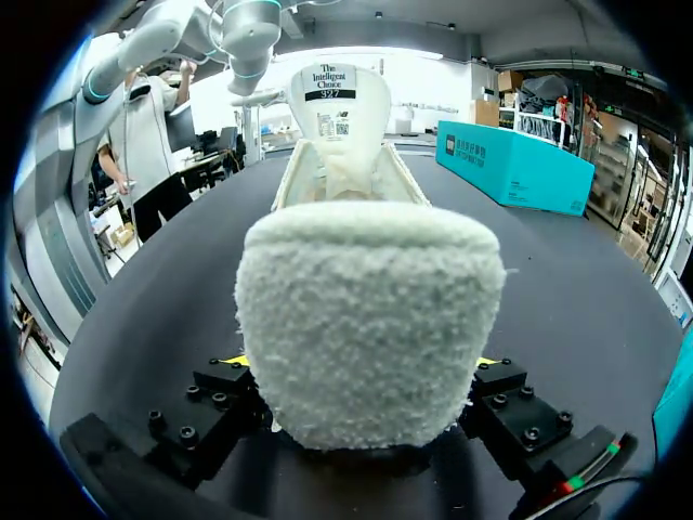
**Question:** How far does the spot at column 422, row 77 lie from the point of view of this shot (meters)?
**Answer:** 2.821 meters

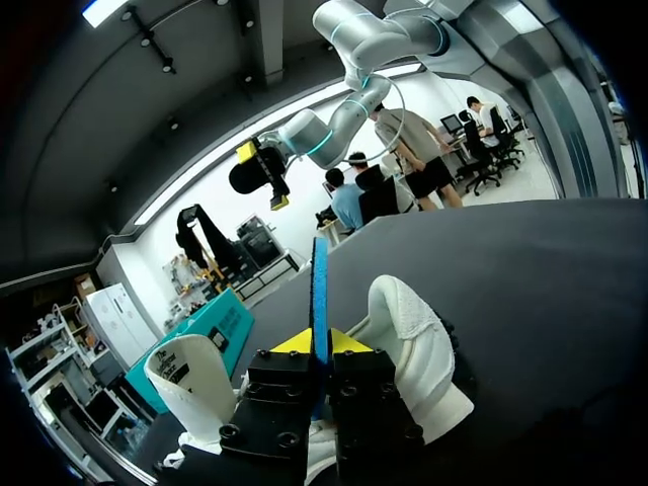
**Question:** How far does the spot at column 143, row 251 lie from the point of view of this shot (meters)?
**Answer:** 2.821 meters

